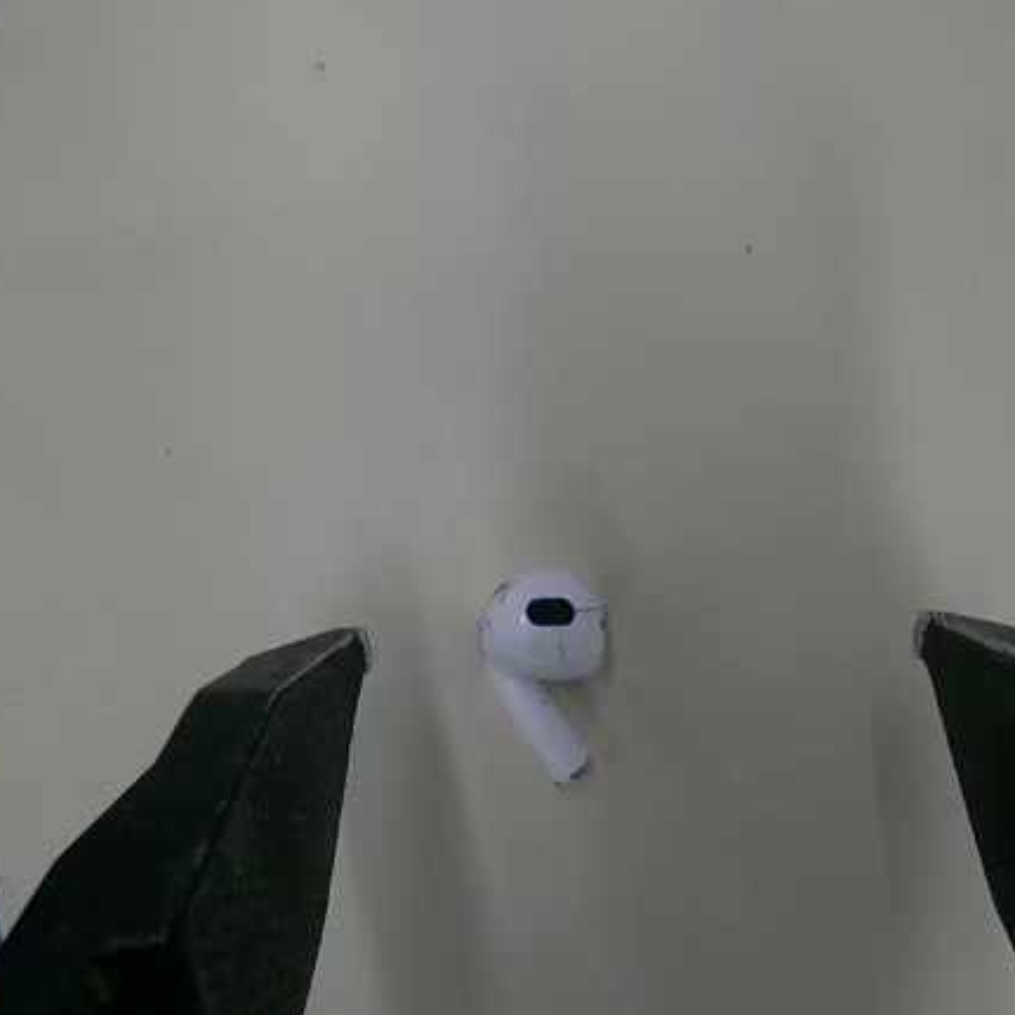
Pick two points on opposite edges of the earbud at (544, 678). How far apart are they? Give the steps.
Physical size ≈ 2.7 cm
Endpoints: (544, 573), (544, 764)
Size in pixels = 764 - 573 = 191 px
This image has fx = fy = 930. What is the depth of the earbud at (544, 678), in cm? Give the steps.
Distance from the camera = focal length * physical size / size in pixels = 930 * 2.7 / 191 = 13.1 cm
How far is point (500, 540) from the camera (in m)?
0.124
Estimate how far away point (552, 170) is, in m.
0.117
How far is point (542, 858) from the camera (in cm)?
13.2
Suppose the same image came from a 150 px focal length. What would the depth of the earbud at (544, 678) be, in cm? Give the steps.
Distance from the camera = focal length * physical size / size in pixels = 150 * 2.7 / 191 = 2.1 cm
